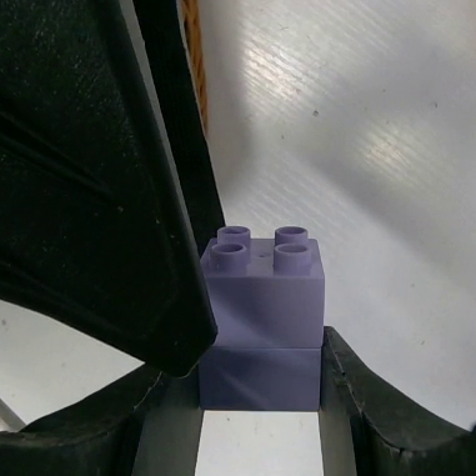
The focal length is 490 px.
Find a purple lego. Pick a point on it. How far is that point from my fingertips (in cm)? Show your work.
Where the fingertips would meet: at (261, 335), depth: about 14.9 cm
Purple lego: at (265, 284), depth: about 11.8 cm
Forward = object depth - fingertip depth = 11.8 - 14.9 = -3.1 cm
Right of the fingertips: about 0.2 cm
Down from the fingertips: about -1.6 cm
Total distance = sqrt(forward^2 + right^2 + down^2) = sqrt((-3.1)^2 + 0.2^2 + (-1.6)^2) = 3.5 cm
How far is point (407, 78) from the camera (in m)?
0.262
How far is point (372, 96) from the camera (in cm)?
26.7
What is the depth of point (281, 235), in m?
0.134
